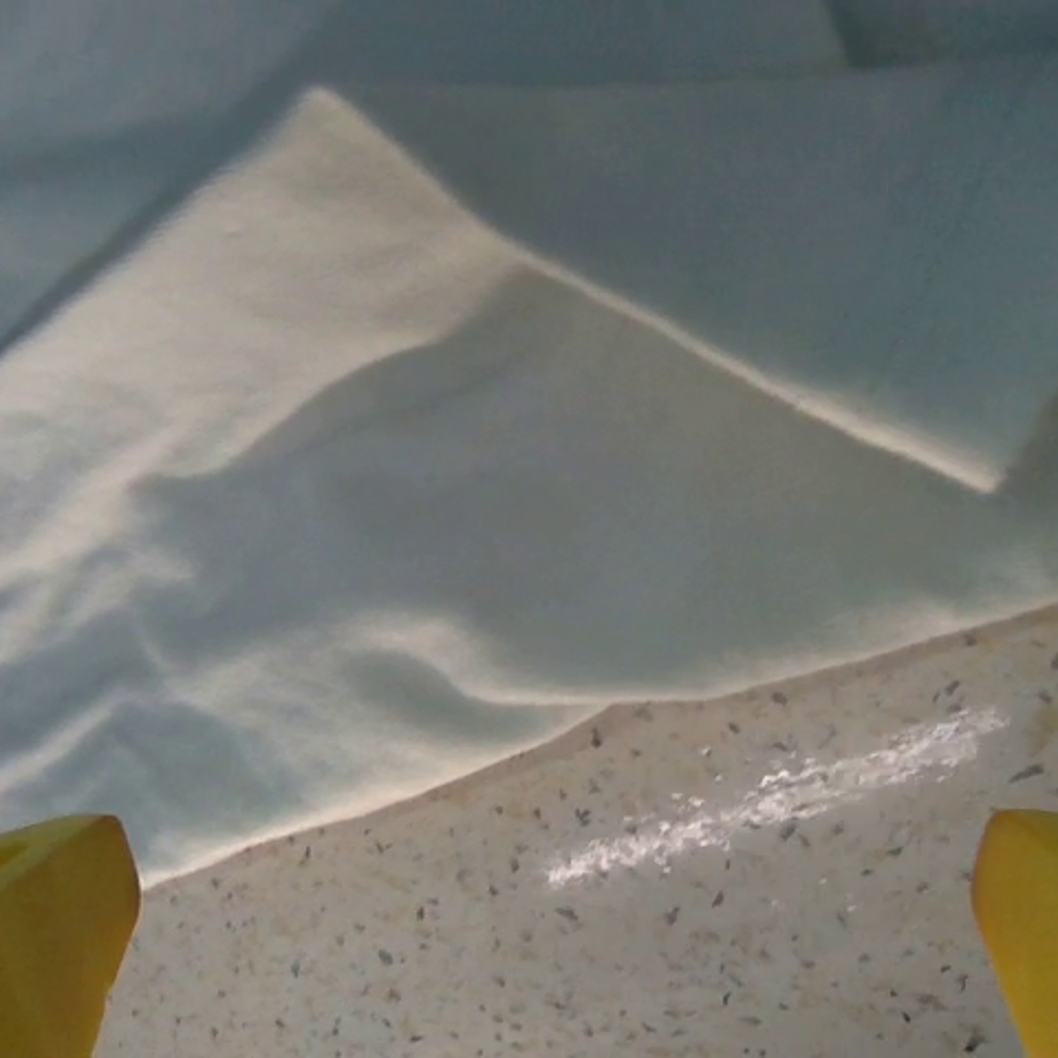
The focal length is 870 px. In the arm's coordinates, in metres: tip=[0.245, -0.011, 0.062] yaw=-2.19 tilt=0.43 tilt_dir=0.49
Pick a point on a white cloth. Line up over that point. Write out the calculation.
White cloth: pixel (351, 490)
Spot straight below the gripper: (636, 727)
Gap right in the picture ~ -0.058 m
Gap up in the picture ~ 0.026 m
Picture right, in the arm's axes = (cos(yaw), sin(yaw)) = (cos(-2.19), sin(-2.19)) = (-0.580, -0.814)
Picture up, in the arm's axes = (-sin(yaw), cos(yaw)) = (0.814, -0.580)
Move = gap right * picture right + gap up * picture up = -0.058 * (-0.580, -0.814) + 0.026 * (0.814, -0.580) = (0.055, 0.032) m
Target = tip + move = (0.245, -0.011) + (0.055, 0.032) = (0.300, 0.021) m
Distance to move = sqrt(0.055**2 + 0.032**2) = 0.064 m
Already lined up (within 0.02 m)? 0.064 >= 0.02, so no
